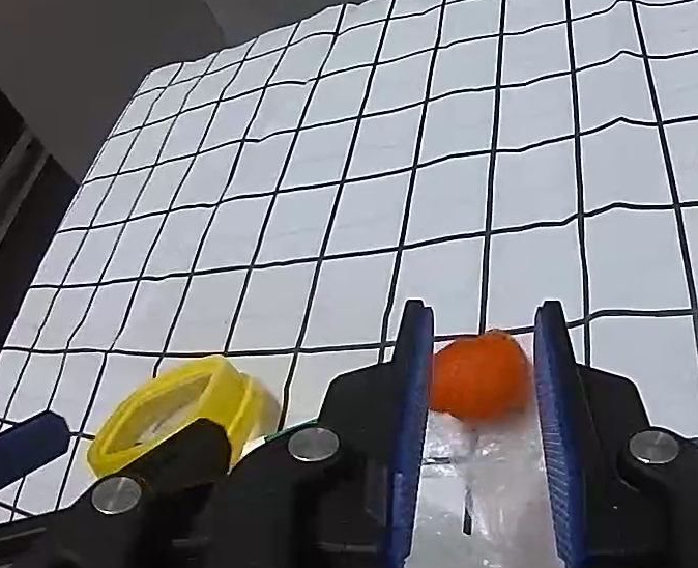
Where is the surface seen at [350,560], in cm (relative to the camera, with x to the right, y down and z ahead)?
(-0.1, 3.3, 7.1)

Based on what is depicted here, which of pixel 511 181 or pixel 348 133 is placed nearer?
pixel 511 181

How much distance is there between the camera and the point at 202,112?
0.42m

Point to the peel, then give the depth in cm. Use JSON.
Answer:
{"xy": [476, 376], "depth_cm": 19.0}

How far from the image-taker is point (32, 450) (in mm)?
225

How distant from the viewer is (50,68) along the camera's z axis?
772mm

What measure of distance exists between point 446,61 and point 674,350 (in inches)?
8.30

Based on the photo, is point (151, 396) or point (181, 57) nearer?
point (151, 396)

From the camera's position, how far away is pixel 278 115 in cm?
37.2

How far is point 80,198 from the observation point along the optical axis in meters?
0.43

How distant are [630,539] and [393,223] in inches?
8.62

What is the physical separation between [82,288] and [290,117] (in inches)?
6.43

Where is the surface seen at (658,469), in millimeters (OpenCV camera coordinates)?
(38, 25, 72)

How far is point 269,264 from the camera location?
29.9cm

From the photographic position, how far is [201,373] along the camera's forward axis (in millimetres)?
245

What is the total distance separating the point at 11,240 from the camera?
2.334 feet

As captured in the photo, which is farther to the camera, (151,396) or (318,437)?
(151,396)

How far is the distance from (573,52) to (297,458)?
277 millimetres
